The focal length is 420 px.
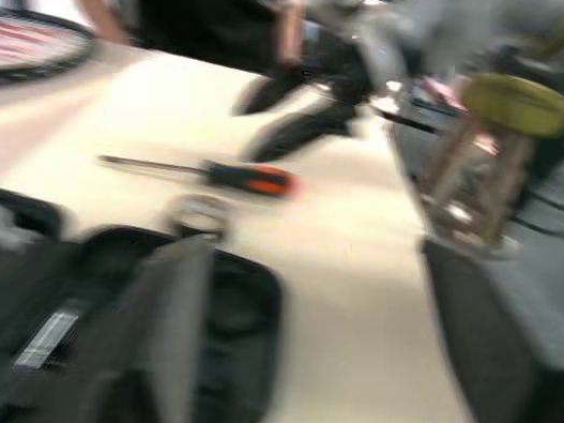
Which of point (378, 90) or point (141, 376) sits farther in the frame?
point (378, 90)

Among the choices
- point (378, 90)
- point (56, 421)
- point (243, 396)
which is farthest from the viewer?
point (378, 90)

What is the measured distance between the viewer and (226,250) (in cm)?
30.6

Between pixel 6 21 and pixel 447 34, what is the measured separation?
608 millimetres

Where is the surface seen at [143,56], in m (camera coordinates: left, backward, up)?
(0.206, -0.638, 0.232)

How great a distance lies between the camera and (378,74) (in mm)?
302

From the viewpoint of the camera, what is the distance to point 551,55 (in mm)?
325

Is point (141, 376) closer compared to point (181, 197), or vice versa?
point (141, 376)

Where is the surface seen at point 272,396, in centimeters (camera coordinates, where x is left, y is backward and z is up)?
(0.5, -20.9, -9.3)

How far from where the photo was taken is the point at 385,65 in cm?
30.2

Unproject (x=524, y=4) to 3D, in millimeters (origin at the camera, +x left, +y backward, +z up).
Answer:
(-171, -299, 145)

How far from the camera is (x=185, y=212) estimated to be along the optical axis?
324 mm

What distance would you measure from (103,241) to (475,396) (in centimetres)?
23.7

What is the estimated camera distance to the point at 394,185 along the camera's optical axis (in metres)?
0.458

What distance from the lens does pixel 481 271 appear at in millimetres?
79

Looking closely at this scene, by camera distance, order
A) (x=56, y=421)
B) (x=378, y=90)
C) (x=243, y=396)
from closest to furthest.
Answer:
(x=56, y=421)
(x=243, y=396)
(x=378, y=90)

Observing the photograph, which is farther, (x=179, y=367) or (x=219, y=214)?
(x=219, y=214)

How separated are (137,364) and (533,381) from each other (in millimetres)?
66

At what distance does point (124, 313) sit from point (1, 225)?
0.229 metres

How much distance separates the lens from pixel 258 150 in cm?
34.8

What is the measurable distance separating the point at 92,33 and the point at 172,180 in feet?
1.346

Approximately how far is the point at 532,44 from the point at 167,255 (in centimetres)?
34.3

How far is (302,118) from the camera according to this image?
327 millimetres
